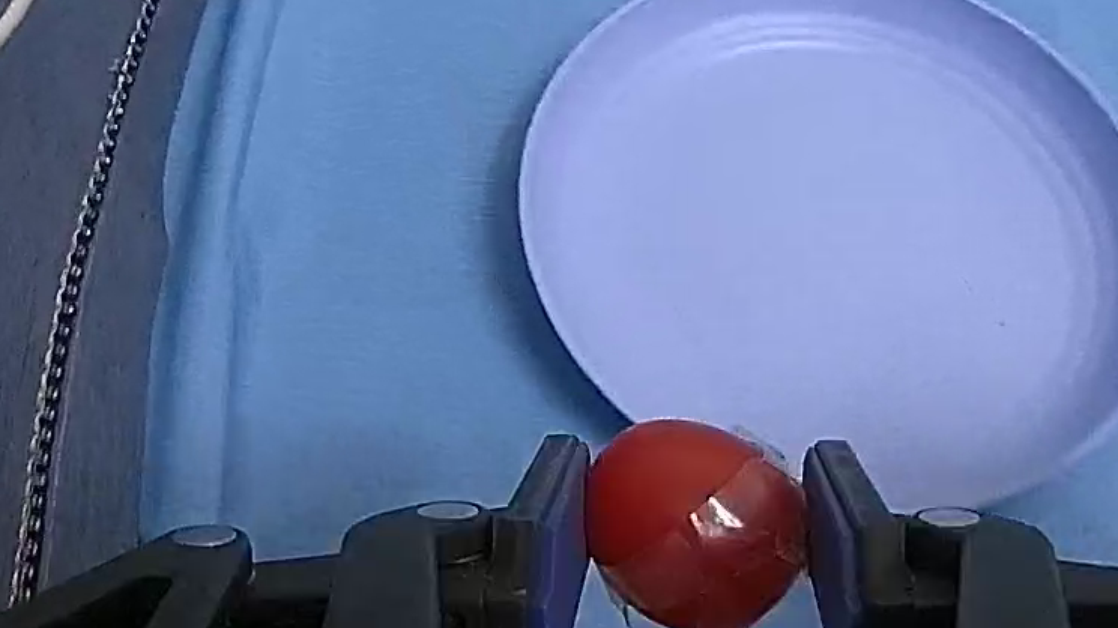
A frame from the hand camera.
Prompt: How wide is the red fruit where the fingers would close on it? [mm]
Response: 28 mm, roughly.

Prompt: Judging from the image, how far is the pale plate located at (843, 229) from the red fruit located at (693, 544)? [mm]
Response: Straight line: 221 mm.

